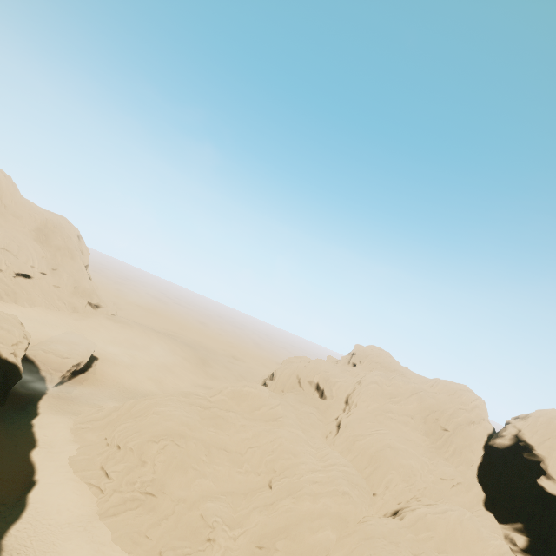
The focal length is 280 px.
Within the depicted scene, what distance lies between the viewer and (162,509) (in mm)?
28750

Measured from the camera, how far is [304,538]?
27.3m

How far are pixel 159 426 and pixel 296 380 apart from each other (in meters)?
29.8

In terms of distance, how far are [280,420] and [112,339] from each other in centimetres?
4444

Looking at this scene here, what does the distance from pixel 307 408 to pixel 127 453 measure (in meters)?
26.5

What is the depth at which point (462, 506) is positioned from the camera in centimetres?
3847

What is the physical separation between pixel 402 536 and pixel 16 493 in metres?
39.8

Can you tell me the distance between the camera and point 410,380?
5088 cm

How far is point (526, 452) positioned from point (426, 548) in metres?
20.0

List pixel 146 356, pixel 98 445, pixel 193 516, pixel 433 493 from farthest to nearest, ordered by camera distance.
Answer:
1. pixel 146 356
2. pixel 433 493
3. pixel 98 445
4. pixel 193 516

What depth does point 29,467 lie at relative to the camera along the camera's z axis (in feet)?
99.2

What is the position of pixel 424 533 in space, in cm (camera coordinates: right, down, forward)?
(1582, 2765, 3005)

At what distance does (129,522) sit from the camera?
28.1 meters

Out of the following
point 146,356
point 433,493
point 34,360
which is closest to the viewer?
point 433,493

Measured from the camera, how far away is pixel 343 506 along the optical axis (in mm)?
29578

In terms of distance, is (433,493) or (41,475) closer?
(41,475)

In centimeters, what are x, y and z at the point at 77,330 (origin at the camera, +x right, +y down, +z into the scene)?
(-4203, 1103, 5834)

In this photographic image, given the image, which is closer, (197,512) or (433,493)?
(197,512)

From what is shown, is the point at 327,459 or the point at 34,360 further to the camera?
the point at 34,360

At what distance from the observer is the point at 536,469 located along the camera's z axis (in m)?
35.4

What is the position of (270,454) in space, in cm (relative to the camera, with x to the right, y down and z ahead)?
(-90, 2144, 3372)

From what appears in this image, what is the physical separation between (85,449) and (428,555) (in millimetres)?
39144

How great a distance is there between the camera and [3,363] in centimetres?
3041
